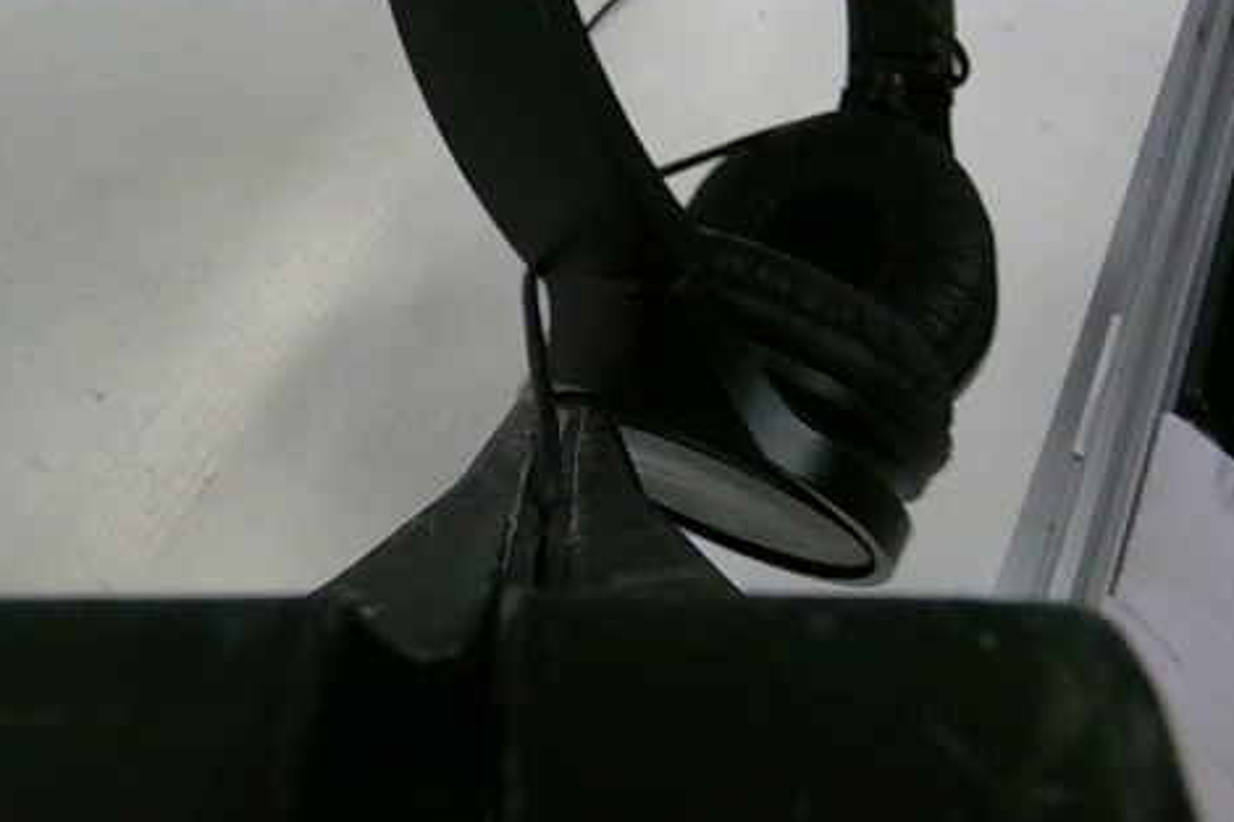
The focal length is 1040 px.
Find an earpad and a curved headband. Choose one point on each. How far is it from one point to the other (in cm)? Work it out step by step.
Earpad: pixel (846, 193), depth ≈ 20.9 cm
Curved headband: pixel (521, 95), depth ≈ 12.8 cm
Difference in the image plane ≈ 6.0 cm
Depth difference = 20.9 − 12.8 = 8.1 cm
Total distance = √(difference in the image plane² + depth difference²) = √(6.0² + 8.1²) = 10.1 cm
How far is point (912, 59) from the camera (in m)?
0.228
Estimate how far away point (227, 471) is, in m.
0.301
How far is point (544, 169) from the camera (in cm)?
13.4
